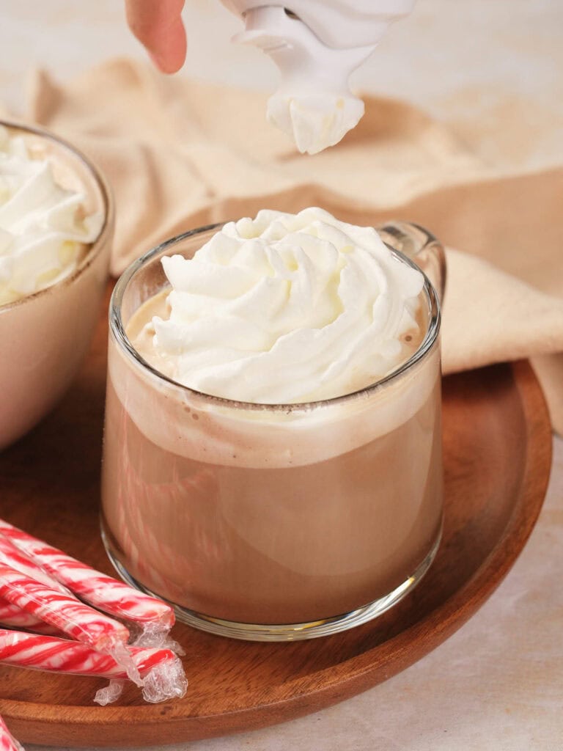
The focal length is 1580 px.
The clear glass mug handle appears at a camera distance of 18.6 inches.
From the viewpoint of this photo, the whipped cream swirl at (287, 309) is 15.2 inches away.
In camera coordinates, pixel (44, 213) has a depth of 18.0 inches.
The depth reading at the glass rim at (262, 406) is 14.4 inches.
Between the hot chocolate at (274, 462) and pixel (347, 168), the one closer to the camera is the hot chocolate at (274, 462).
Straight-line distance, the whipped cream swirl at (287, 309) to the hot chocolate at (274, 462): 1.5 inches.
